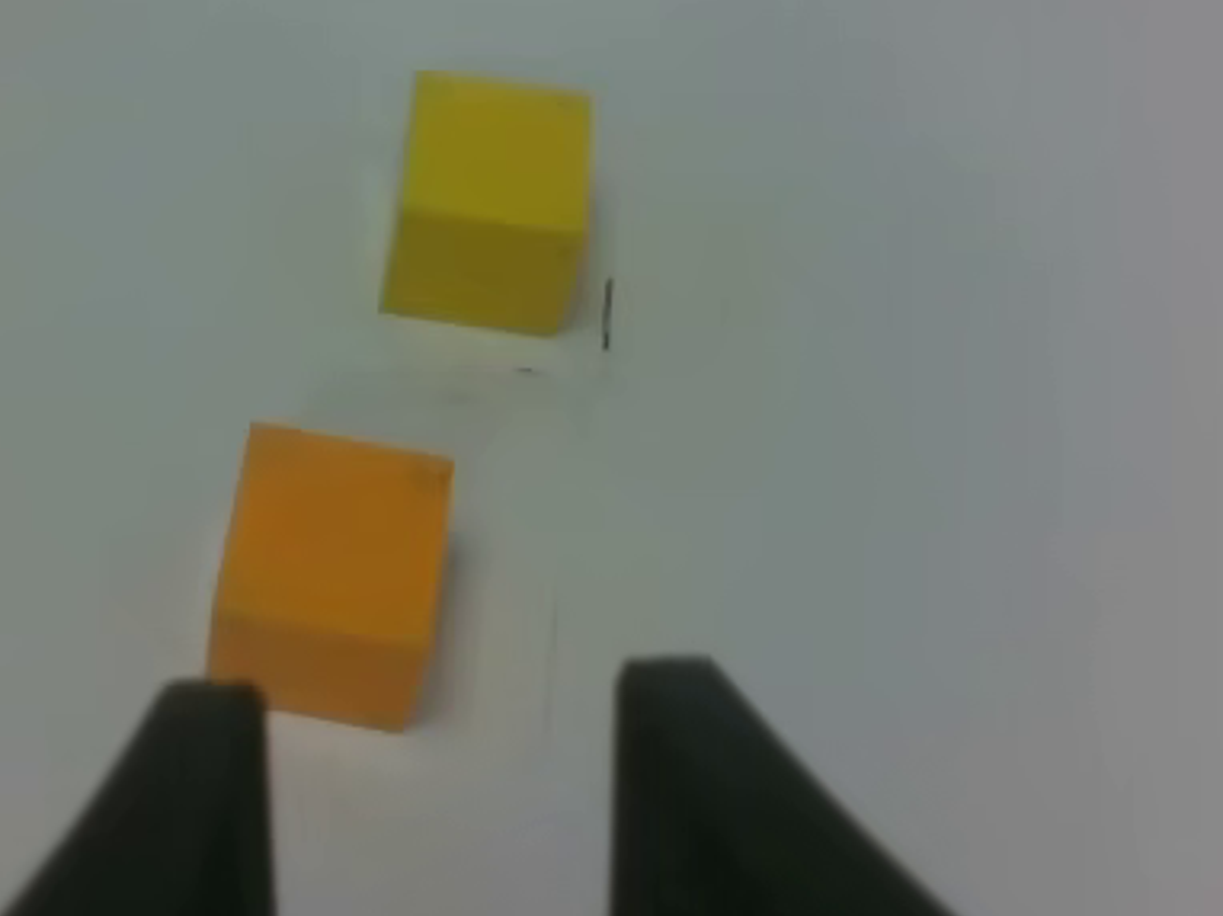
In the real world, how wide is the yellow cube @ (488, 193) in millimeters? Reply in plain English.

I'd say 40mm.

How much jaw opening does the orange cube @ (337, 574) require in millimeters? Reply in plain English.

40mm

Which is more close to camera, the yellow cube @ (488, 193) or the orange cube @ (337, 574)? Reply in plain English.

That would be the orange cube.

